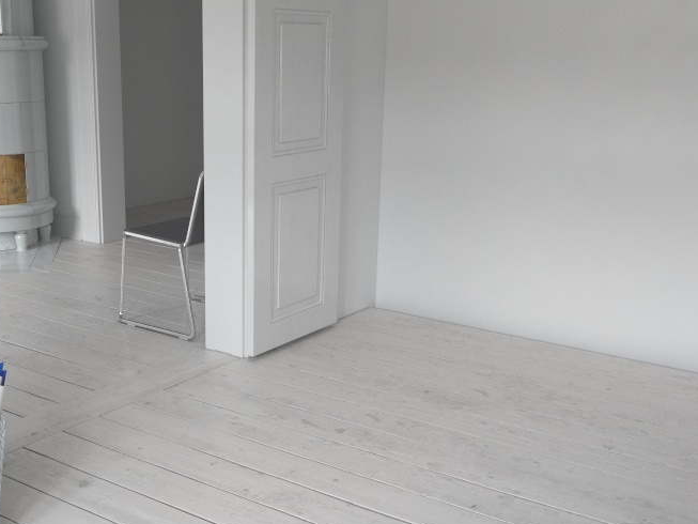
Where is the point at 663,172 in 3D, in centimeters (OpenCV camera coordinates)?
(136, -38, 418)

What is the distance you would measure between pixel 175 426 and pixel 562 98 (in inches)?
89.9

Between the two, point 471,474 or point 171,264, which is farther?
point 171,264

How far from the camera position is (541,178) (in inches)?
176

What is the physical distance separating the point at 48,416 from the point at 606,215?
8.42 feet

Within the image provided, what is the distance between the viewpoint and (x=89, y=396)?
367 centimetres

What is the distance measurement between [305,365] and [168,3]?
4.56m

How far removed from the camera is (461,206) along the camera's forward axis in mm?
4730

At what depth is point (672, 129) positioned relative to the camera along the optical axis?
413cm

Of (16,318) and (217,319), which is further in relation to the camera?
(16,318)

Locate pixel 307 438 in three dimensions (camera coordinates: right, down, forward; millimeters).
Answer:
(-149, 632, 3360)

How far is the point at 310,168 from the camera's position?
4285mm

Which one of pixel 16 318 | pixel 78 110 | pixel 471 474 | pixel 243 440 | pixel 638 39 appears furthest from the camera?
pixel 78 110

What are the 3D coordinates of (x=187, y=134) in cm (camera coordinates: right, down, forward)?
(-138, -109, 810)

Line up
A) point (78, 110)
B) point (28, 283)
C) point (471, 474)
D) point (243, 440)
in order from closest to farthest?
point (471, 474) < point (243, 440) < point (28, 283) < point (78, 110)

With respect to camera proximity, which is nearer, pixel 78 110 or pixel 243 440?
pixel 243 440

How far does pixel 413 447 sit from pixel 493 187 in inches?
67.4

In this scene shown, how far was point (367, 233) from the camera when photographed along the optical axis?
16.2 feet

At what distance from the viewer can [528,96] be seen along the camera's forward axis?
4446 mm

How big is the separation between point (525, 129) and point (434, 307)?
1025 millimetres

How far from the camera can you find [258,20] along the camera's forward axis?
3818mm

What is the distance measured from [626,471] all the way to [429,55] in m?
2.32

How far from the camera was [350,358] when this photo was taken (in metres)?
4.22
